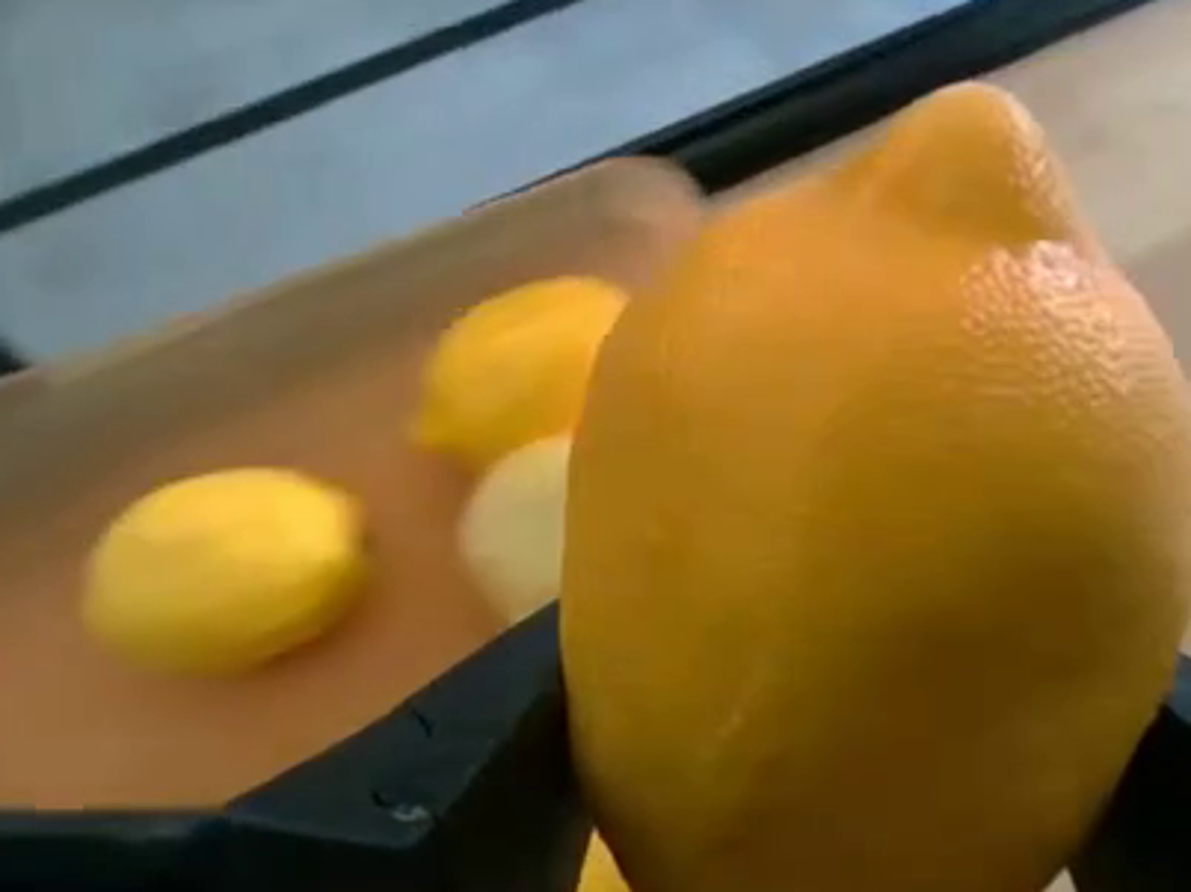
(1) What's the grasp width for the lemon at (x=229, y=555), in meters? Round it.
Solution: 0.07 m.
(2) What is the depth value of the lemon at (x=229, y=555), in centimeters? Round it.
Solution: 23 cm.
